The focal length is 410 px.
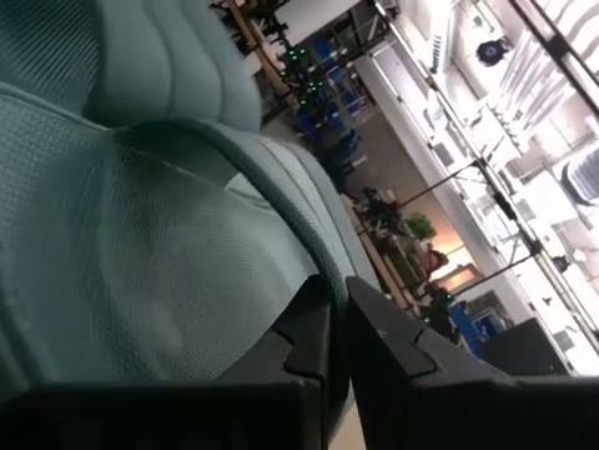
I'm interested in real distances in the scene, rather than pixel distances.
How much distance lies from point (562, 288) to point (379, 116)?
2.729m

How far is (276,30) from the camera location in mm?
3511

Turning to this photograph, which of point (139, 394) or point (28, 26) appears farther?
point (28, 26)

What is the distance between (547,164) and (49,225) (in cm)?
474.3

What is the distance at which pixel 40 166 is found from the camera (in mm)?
98

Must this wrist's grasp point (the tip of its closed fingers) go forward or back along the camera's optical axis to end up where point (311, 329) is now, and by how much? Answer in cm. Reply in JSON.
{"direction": "back", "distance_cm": 3.5}

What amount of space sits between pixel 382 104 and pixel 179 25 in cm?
504.1

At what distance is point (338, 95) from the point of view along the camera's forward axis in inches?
197.00

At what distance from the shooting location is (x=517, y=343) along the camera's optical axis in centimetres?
274.5

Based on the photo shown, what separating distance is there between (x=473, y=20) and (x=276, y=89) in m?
2.581

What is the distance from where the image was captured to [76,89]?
0.115m

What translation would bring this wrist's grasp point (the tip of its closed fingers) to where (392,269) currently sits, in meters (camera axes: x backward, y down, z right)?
(-2.916, 0.312, 0.682)

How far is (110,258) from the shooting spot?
108mm

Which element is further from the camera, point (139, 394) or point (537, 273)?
point (537, 273)

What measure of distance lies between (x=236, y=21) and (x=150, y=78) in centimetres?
346.8

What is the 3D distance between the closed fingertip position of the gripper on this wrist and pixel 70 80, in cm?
9.7

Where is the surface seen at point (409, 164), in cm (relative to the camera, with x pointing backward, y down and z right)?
(-477.2, -71.5, 130.5)

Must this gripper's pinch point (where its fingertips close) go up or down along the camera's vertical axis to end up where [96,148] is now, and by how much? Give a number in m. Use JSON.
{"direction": "up", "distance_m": 0.039}

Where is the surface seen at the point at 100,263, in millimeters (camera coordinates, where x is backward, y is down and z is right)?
(-105, 10, -51)

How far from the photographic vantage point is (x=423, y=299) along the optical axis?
10.270 feet

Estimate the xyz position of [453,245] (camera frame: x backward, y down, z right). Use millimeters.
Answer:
(-4540, 232, 1736)

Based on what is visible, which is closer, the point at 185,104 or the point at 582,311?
the point at 185,104

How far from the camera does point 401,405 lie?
60mm

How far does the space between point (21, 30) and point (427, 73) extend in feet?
16.852

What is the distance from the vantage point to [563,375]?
2586mm

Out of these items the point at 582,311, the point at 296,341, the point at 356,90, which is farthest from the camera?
the point at 356,90

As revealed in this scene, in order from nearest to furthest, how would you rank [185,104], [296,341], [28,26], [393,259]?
[296,341] < [28,26] < [185,104] < [393,259]
